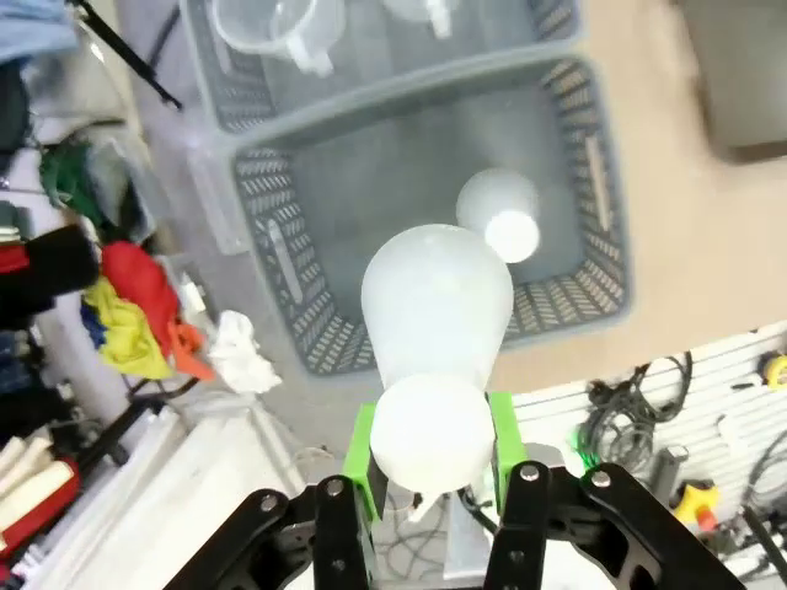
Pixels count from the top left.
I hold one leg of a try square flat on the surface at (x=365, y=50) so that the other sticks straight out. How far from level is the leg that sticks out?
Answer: 87 deg
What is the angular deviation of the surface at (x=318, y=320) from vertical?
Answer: 2 deg
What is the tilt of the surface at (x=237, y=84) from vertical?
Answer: 2 deg
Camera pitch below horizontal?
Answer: 67 deg
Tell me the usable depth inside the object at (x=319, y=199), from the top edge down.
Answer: 4.6 inches
